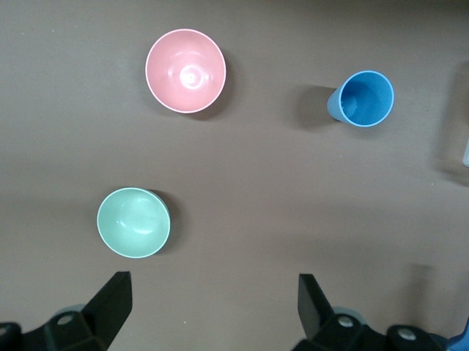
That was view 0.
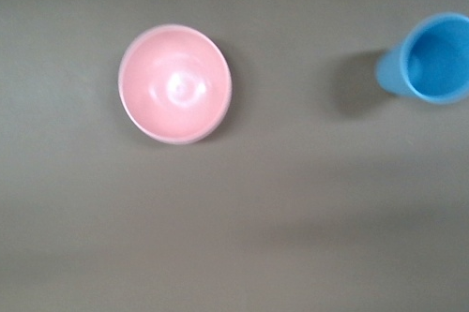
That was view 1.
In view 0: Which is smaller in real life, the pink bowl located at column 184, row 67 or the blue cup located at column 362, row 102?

blue cup

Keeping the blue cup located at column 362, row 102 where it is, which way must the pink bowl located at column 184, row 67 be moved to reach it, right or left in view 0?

right

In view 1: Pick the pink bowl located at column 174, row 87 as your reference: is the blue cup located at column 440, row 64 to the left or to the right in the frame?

right

